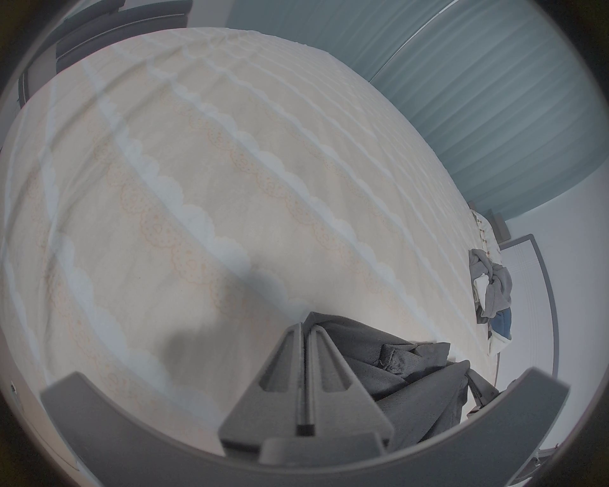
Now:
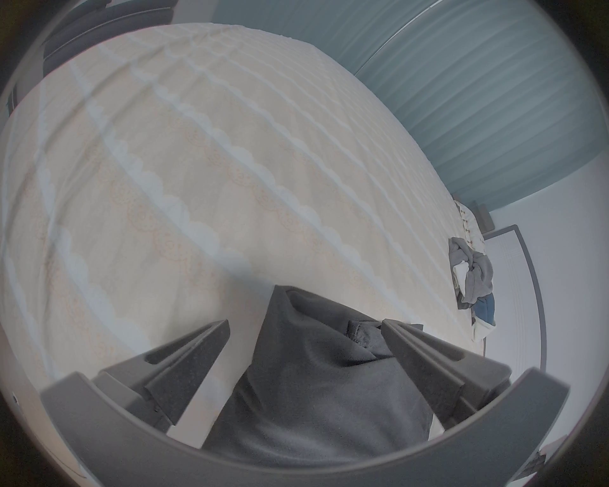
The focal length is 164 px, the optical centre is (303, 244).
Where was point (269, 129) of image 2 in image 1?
[297, 134]
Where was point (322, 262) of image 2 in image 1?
[359, 282]
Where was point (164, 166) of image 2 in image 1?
[184, 171]
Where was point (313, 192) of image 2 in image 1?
[347, 204]
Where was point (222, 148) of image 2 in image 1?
[249, 153]
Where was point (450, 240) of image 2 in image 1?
[470, 251]
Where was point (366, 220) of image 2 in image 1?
[398, 234]
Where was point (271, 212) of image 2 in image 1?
[306, 227]
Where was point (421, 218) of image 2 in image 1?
[444, 230]
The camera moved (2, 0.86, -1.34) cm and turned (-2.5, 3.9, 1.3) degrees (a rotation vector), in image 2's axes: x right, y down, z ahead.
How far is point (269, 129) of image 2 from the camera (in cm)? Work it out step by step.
Same point in image 1: (297, 134)
Lens distortion: too large to triangulate
Estimated depth ≈ 16.1 cm
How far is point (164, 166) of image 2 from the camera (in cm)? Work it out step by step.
Same point in image 1: (184, 171)
Lens distortion: too large to triangulate
Estimated depth ≈ 9.5 cm
